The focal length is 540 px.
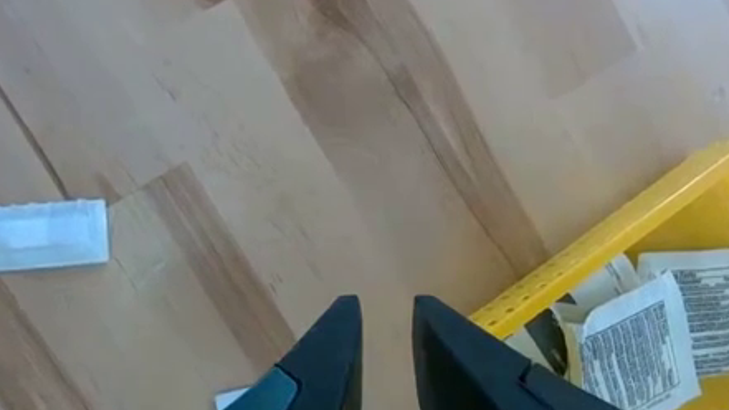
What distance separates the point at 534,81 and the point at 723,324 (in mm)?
119

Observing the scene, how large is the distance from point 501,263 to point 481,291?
0.013 metres

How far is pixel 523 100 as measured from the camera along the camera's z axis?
21.4 cm

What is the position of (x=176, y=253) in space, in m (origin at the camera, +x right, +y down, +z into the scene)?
(-0.068, 0.018, 0.191)

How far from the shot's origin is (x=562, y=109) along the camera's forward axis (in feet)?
0.708

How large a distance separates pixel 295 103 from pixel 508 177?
8.6 centimetres

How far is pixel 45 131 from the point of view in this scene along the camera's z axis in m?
0.186

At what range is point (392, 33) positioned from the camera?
0.679ft

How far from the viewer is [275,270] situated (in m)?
0.196

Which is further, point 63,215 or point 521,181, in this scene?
point 521,181

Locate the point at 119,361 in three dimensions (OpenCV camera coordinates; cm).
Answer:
(-8.7, 5.6, 18.6)

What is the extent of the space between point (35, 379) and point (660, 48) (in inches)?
10.59

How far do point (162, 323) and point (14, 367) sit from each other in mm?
53

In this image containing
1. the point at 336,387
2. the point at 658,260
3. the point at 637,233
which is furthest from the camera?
the point at 658,260

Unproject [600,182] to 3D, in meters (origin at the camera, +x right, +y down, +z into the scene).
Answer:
(0.094, -0.009, 0.217)

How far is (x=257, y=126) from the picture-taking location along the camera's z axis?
0.198 m

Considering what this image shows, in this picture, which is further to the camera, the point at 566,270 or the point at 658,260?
the point at 658,260

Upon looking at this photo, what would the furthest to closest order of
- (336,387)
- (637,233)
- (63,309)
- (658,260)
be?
(658,260) → (63,309) → (637,233) → (336,387)

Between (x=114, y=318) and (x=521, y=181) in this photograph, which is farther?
(x=521, y=181)

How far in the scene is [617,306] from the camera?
185 mm

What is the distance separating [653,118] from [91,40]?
8.54 inches

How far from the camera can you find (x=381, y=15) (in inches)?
8.14

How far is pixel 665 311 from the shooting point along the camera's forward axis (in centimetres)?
19.1
